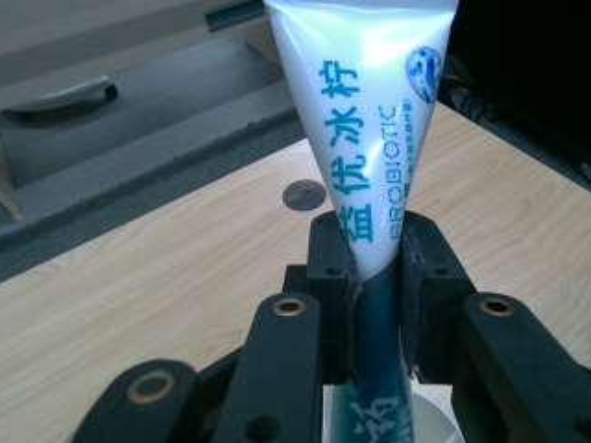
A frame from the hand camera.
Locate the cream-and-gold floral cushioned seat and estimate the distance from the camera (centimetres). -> I'd need a view that shows the cream-and-gold floral cushioned seat, and this one doesn't.
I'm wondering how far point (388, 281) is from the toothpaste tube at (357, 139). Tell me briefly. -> 3.3 cm
